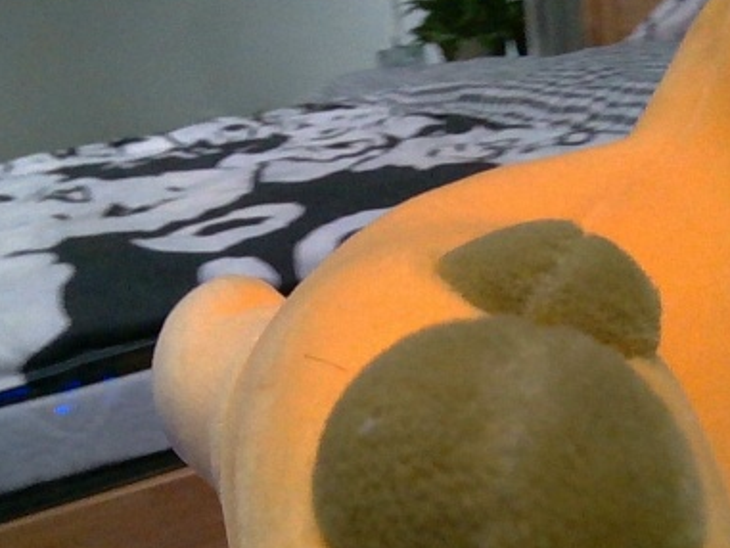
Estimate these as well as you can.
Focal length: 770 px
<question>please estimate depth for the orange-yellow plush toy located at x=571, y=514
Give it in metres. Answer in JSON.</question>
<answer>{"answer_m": 0.058}</answer>
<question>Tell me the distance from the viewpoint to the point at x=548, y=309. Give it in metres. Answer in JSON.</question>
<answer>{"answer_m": 0.070}</answer>
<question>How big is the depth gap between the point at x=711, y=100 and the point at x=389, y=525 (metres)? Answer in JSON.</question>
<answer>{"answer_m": 0.100}</answer>
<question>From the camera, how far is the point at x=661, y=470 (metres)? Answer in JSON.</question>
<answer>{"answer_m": 0.063}</answer>
